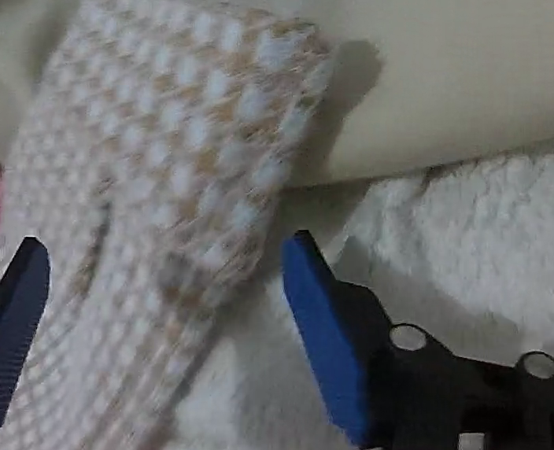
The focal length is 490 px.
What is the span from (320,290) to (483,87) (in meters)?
0.06

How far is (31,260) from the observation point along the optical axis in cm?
9.5

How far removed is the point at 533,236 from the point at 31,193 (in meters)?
0.17

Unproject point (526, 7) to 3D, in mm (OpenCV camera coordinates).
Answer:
(60, -45, 93)

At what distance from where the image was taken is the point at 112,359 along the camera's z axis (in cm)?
14.7

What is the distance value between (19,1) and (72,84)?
59mm

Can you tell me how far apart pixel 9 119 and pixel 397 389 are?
19.1 centimetres

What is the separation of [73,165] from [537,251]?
0.475ft

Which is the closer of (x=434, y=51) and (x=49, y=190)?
(x=434, y=51)

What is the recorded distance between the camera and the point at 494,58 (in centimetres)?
9.9

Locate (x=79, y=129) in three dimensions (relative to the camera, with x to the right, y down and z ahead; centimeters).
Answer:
(-6.7, -3.2, 15.3)

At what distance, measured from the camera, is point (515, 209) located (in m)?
0.11

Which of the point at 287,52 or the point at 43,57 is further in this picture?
the point at 43,57

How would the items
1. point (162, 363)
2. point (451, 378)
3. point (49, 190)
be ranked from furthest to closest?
point (49, 190) > point (162, 363) > point (451, 378)

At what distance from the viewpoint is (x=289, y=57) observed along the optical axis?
4.45 inches

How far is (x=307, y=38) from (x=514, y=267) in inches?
2.97

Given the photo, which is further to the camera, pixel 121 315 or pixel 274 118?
pixel 121 315

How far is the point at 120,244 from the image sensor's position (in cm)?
14.6

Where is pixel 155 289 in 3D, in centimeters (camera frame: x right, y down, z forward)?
(-3.4, 1.9, 13.5)

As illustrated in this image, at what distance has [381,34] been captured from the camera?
4.46 inches

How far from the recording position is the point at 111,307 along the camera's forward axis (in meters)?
0.15

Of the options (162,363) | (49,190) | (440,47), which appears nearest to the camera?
(440,47)

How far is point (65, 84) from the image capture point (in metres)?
0.16
